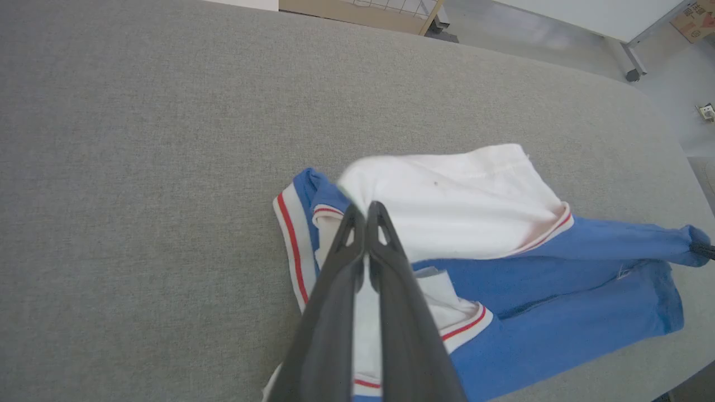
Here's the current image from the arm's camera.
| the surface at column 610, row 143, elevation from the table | 0cm |
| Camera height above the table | 23cm |
